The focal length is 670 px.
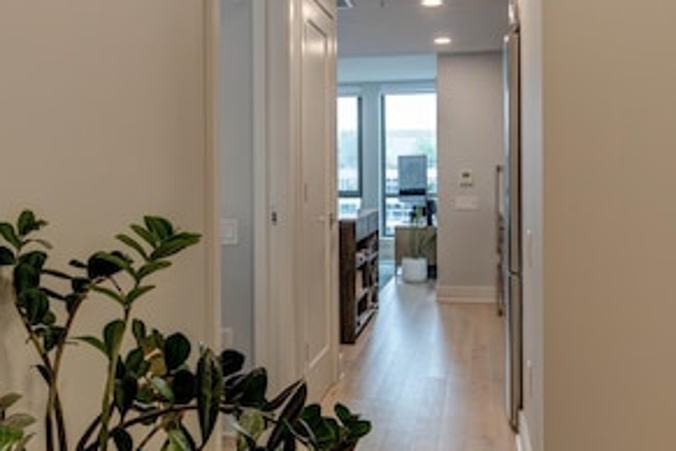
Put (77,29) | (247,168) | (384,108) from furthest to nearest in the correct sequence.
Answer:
1. (384,108)
2. (247,168)
3. (77,29)

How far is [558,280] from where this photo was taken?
1994 millimetres

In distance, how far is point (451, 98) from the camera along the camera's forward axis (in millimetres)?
6505

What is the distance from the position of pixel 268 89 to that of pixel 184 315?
1411mm

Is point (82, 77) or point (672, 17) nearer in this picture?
point (82, 77)

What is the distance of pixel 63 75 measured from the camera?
4.51ft

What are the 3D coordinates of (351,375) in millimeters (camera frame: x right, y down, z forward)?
(94, 872, 4184)

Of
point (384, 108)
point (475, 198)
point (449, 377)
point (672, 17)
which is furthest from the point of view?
point (384, 108)

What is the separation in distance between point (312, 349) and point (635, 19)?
2.39 metres

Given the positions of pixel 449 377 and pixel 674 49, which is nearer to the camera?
pixel 674 49

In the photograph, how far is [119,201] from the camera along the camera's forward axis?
5.31 ft

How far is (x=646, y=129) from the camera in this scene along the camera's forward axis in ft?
6.15

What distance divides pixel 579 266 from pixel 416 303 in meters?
4.44

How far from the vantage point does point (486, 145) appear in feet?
21.0

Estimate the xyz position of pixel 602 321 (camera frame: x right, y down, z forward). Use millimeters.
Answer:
(774, 270, 1978)

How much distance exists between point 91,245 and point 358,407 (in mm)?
2430

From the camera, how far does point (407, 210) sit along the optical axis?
9.49 meters

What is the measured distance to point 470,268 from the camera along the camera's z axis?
6532 mm

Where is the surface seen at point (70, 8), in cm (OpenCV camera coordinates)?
(-56, -46, 138)

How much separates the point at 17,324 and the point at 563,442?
153 cm

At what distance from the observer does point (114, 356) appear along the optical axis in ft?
3.52

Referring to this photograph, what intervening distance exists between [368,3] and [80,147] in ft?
12.4
